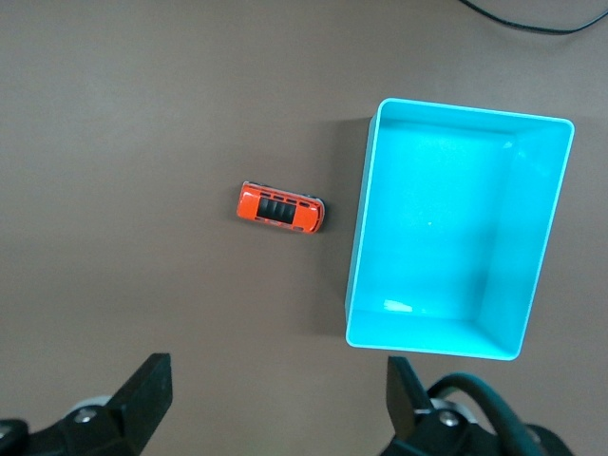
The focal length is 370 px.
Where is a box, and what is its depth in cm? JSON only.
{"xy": [446, 229], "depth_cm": 55.9}
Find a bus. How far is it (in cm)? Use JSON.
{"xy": [279, 208], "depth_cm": 50.2}
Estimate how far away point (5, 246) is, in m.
0.56
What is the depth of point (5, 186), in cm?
54.4
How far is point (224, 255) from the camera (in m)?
0.57
